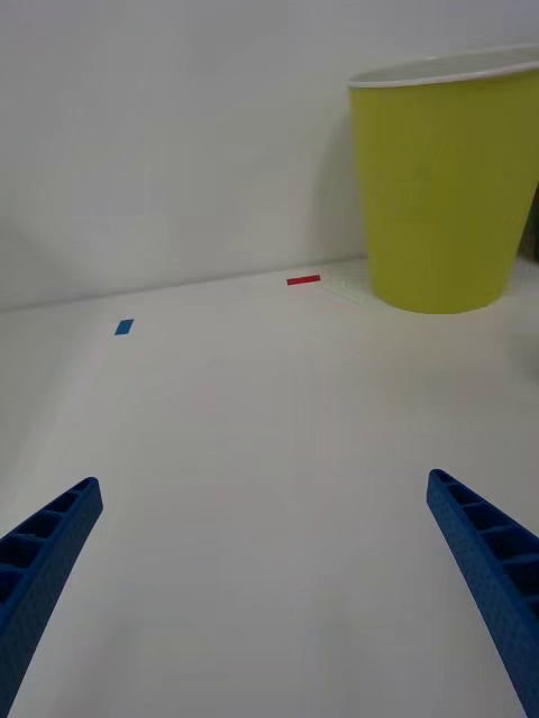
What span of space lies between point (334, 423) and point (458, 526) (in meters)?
0.253

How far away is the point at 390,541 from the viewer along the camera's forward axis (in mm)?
270

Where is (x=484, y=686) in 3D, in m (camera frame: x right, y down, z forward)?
(0.099, 0.148, 0.199)

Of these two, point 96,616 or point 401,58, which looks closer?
point 96,616

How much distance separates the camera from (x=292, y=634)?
231mm

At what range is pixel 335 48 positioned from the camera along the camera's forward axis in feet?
1.594

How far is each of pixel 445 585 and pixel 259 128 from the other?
0.510 meters

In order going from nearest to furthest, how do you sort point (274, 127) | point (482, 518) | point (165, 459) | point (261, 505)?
point (482, 518), point (261, 505), point (165, 459), point (274, 127)

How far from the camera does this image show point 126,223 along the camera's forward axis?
59.9cm

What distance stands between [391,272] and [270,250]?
0.201 metres

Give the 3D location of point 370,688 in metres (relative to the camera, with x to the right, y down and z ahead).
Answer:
(0.048, 0.154, 0.205)

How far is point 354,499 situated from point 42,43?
0.563 metres

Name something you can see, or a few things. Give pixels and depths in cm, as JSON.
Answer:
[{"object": "light green bin", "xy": [445, 184], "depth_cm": 39.6}]

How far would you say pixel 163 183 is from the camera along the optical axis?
22.30 inches

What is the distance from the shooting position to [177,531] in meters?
0.300

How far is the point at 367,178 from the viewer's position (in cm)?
44.5

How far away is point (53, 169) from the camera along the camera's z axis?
55.4 cm

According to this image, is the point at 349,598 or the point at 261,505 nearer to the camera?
the point at 349,598
